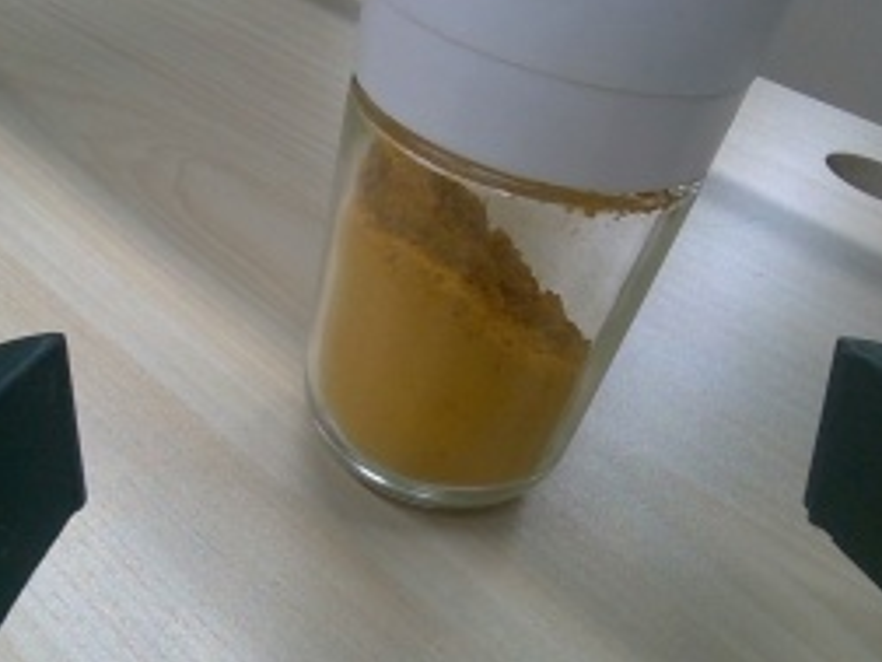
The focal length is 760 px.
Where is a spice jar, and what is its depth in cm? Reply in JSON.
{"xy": [568, 19], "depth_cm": 8.3}
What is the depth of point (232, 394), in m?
0.159
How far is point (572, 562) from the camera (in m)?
0.144
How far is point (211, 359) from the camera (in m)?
0.166
